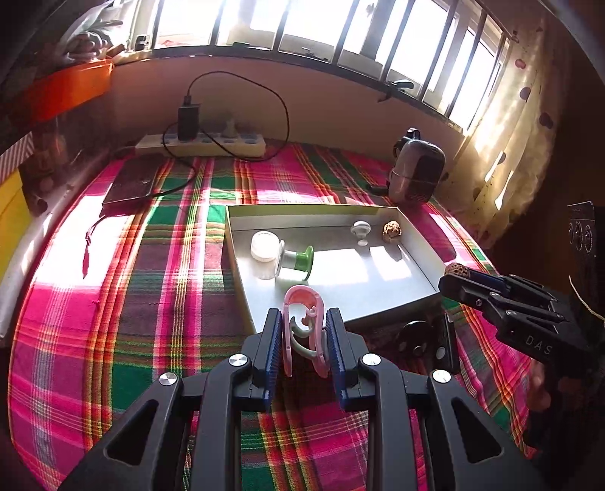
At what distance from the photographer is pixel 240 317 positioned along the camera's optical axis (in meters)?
0.18

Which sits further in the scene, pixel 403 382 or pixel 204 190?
pixel 204 190

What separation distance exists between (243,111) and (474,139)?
2.451 feet

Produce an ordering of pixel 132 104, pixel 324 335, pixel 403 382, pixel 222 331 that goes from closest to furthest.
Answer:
pixel 403 382
pixel 324 335
pixel 222 331
pixel 132 104

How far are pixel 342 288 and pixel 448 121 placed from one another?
70.6cm

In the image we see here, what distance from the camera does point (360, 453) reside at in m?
0.12

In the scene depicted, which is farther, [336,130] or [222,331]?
[336,130]

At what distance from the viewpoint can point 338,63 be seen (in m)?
0.42

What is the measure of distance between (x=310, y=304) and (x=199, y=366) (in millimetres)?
100

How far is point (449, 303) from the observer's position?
0.26 meters

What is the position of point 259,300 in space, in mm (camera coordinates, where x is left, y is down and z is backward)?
(38, 38, -198)

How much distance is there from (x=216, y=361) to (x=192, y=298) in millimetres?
60

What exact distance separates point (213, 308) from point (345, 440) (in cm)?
15.0

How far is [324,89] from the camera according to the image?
1.429ft

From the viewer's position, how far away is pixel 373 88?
44.6 cm

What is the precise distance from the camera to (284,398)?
14.6 centimetres

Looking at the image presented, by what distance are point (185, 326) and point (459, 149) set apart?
91.5cm

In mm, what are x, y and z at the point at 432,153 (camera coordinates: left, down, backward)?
(-234, -185, -343)

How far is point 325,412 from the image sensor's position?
0.14m

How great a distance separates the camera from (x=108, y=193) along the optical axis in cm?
22.7

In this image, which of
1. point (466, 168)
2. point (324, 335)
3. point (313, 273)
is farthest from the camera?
point (466, 168)

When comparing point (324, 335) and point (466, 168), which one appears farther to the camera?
point (466, 168)

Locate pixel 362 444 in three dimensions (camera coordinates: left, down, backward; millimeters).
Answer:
(-45, 141, -128)
